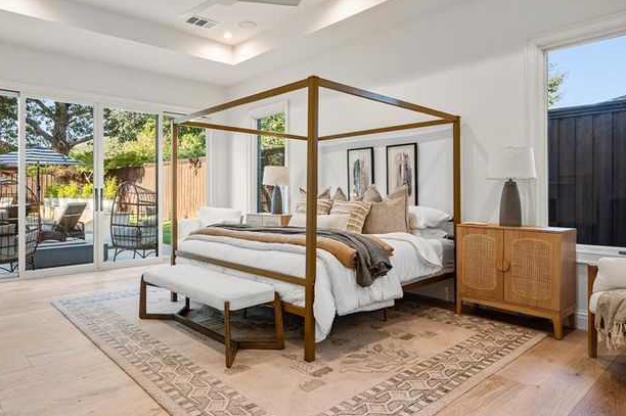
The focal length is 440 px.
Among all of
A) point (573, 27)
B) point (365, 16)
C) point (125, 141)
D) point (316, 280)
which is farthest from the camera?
point (125, 141)

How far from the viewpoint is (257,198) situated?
6736mm

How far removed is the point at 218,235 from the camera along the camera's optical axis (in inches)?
155

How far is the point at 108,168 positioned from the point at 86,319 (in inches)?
111

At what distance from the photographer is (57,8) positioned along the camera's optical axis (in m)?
4.31

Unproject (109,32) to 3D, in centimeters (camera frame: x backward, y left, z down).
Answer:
(-469, 230, -199)

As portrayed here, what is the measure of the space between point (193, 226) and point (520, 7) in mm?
4481

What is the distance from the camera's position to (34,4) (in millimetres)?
4154

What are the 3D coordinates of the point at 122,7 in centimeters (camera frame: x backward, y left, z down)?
(-464, 213, -224)

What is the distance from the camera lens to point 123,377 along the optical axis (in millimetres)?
2462

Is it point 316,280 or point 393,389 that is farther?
point 316,280

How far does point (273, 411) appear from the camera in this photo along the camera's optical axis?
2.12m

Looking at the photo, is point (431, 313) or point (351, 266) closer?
point (351, 266)

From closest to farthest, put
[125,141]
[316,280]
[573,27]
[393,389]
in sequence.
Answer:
[393,389] → [316,280] → [573,27] → [125,141]

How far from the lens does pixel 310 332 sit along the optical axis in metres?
2.75

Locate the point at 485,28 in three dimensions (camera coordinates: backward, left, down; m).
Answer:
(-4.15, -1.58, -1.67)

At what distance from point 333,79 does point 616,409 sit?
426 cm

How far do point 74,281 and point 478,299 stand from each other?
4292mm

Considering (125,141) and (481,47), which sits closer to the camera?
(481,47)

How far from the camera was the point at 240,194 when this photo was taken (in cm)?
694

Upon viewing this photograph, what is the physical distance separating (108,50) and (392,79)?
11.3ft

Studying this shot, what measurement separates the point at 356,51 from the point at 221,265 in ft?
10.4

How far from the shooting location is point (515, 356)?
9.73 feet
